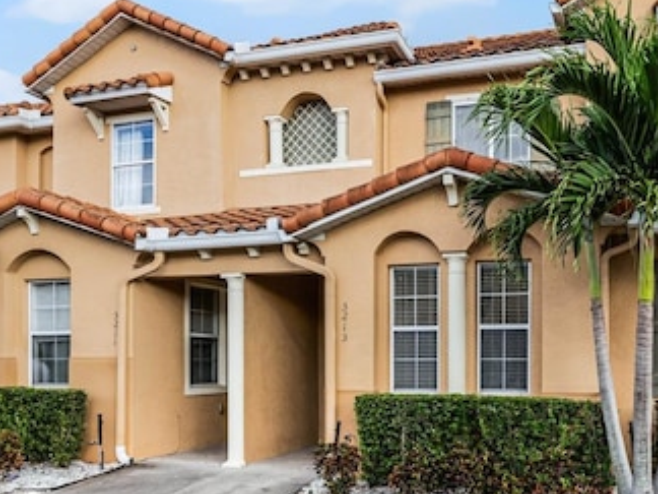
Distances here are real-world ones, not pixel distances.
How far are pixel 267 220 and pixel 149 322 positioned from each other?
2685 millimetres

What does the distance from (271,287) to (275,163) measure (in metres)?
2.46

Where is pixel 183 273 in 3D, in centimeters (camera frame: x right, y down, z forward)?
(-212, 39, 1160)

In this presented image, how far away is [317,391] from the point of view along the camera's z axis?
43.9 ft

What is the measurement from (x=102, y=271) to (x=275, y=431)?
359 centimetres

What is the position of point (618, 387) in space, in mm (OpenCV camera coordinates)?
(3590, 1741, 9047)

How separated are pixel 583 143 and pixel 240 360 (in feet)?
20.0

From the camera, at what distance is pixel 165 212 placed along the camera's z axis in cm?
1370

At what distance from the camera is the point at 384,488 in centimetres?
912

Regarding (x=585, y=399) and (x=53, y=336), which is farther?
(x=53, y=336)

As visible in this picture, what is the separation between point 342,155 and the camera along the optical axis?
41.8 ft

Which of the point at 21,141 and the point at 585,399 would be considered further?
the point at 21,141

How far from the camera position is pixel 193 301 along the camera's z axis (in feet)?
42.3

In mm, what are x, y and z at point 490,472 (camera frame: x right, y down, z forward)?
(1732, 2415, 7947)

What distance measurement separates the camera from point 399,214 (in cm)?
998

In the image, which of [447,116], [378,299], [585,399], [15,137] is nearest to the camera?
[585,399]

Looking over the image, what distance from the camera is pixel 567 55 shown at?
7.10m

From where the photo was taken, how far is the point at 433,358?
989 centimetres

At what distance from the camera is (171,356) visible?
12399 millimetres

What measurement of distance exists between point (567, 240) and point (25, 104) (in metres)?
12.1

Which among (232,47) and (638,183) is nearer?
(638,183)

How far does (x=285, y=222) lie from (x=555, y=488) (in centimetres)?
493

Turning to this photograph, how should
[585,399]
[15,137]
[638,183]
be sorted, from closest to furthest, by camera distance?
1. [638,183]
2. [585,399]
3. [15,137]
